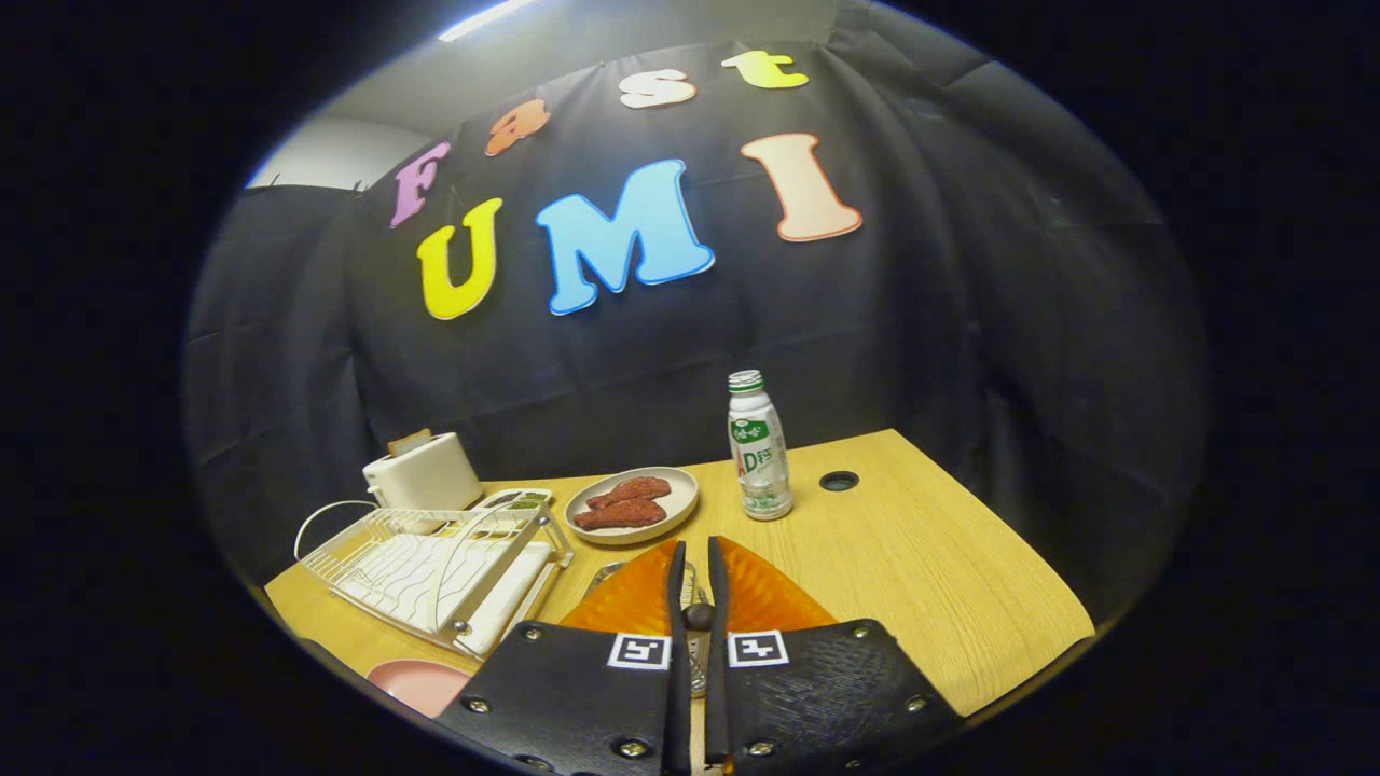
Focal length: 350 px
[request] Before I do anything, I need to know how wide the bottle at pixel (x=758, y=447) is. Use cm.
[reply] Roughly 5.7 cm.
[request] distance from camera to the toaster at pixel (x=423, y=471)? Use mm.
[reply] Roughly 477 mm.
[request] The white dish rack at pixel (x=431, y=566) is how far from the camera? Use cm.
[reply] Roughly 33.4 cm.
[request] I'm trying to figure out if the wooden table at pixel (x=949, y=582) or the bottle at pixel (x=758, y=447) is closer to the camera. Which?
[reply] The wooden table.
